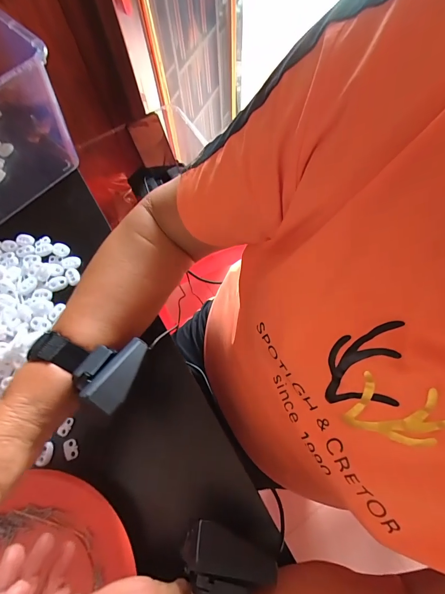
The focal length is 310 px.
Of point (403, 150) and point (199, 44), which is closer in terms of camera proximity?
point (403, 150)

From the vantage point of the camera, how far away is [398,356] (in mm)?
188

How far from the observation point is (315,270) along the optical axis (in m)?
0.207

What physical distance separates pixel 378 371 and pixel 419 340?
31 millimetres

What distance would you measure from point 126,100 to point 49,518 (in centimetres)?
71.2

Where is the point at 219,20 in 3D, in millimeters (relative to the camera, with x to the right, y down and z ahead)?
(-9, -705, 802)

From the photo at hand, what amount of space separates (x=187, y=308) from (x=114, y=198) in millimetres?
332

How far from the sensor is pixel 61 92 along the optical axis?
24.68 inches

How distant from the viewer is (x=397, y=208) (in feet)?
0.538

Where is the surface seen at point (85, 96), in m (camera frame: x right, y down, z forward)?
(-0.282, -0.411, 0.646)

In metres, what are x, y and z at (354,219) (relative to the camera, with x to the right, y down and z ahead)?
(0.075, -0.044, 0.178)

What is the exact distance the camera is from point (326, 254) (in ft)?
0.649

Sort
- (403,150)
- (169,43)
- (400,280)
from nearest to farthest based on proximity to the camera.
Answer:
(403,150)
(400,280)
(169,43)

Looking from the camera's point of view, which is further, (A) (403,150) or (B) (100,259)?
(B) (100,259)

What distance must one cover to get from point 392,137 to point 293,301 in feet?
0.378

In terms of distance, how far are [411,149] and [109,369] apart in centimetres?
23.8

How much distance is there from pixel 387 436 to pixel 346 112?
19.4 cm

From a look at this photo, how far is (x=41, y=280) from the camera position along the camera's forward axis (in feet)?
1.245

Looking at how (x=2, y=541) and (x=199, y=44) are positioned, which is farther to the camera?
(x=199, y=44)

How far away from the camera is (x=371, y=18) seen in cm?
14.8

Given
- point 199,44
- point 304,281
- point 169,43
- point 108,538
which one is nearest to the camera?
point 304,281

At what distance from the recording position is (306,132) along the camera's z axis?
174mm

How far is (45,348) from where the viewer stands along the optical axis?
0.245 meters
